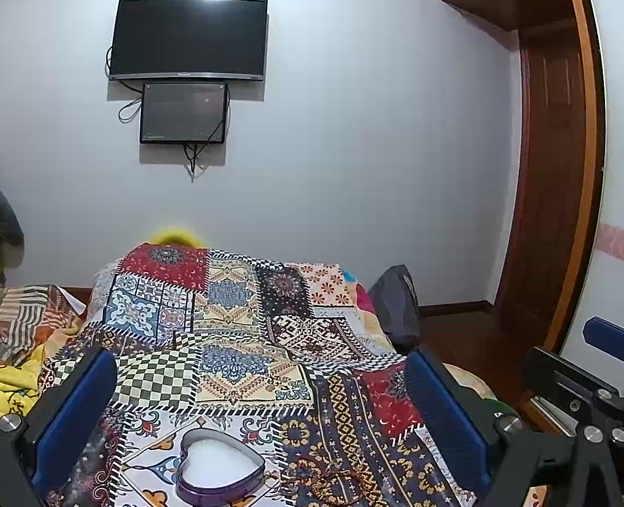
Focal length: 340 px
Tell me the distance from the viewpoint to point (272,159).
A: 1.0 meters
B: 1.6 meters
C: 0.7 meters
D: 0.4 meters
B

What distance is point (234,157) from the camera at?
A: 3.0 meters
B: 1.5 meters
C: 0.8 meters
B

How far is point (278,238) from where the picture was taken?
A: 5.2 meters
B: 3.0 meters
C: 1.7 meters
C

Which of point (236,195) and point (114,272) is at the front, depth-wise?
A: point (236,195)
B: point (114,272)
B

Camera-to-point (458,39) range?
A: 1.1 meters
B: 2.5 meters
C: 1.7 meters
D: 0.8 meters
C

